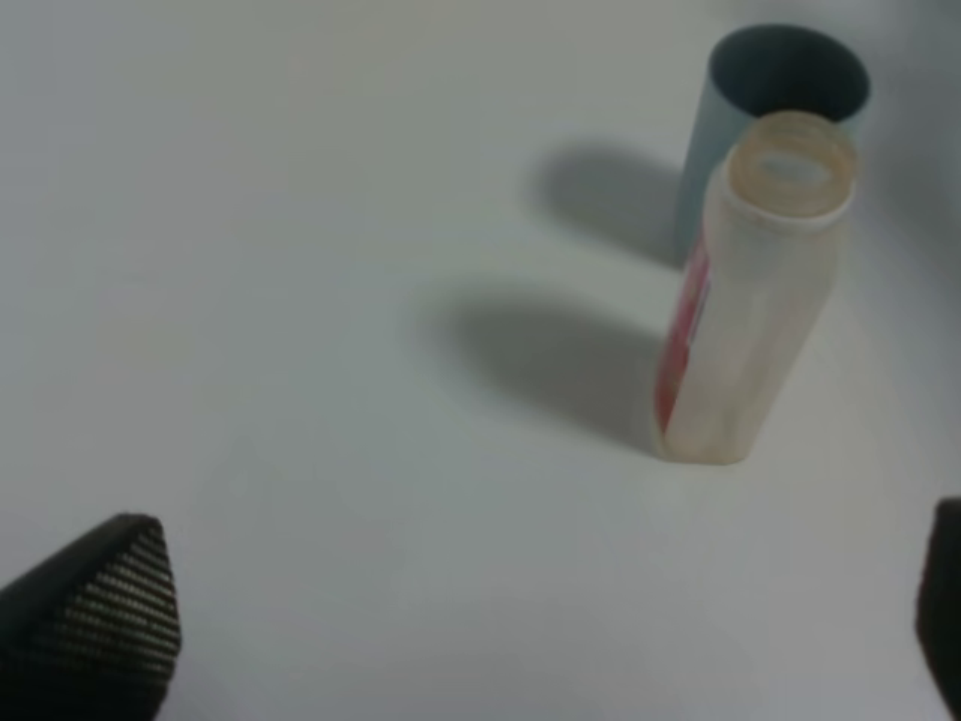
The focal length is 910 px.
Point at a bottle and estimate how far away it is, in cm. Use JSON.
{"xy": [762, 263], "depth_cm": 30.9}
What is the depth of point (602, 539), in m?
0.366
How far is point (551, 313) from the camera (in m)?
0.437
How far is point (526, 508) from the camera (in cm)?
37.3
